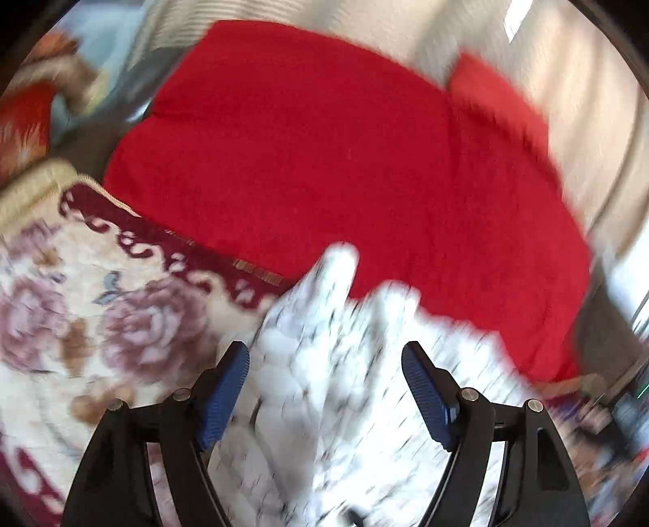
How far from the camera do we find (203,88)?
0.314 m

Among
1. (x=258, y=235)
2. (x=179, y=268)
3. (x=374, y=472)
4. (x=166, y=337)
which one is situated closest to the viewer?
(x=374, y=472)

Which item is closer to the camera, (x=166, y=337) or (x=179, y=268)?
(x=166, y=337)

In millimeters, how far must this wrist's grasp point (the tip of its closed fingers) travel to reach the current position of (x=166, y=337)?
157

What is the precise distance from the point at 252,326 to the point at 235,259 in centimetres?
10.8

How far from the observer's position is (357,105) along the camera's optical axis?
1.094 ft

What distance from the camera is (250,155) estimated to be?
0.321m

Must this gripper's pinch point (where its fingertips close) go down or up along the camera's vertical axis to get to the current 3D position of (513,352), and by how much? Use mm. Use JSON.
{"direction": "down", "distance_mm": 113}

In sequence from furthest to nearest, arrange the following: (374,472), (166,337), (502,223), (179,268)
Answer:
(502,223) > (179,268) > (166,337) > (374,472)

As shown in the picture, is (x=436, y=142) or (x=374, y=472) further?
(x=436, y=142)

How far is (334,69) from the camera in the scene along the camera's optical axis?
1.064ft

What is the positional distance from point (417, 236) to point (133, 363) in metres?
0.384

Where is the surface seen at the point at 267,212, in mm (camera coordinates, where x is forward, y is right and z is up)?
(320, -74, 88)

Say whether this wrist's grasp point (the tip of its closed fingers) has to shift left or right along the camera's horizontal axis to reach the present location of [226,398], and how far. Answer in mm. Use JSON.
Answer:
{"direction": "left", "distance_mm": 37}

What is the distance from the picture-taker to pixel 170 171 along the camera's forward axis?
0.990ft

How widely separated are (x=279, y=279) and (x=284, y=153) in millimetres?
184

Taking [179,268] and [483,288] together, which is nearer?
[179,268]

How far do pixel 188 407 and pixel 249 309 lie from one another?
0.199 m

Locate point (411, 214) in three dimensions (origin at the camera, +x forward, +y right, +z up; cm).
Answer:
(34.8, 13.4, 9.6)

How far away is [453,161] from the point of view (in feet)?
1.159

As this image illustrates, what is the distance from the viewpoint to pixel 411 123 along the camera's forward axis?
1.122 feet

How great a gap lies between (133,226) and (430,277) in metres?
0.445

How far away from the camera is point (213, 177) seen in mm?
312

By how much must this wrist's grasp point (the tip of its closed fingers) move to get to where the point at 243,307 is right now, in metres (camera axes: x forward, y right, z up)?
(0.129, -0.085, 0.003)

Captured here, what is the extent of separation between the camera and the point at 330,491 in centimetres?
13.8

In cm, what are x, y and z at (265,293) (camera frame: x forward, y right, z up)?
(28.7, -6.7, -1.8)

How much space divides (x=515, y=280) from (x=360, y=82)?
46.3 centimetres
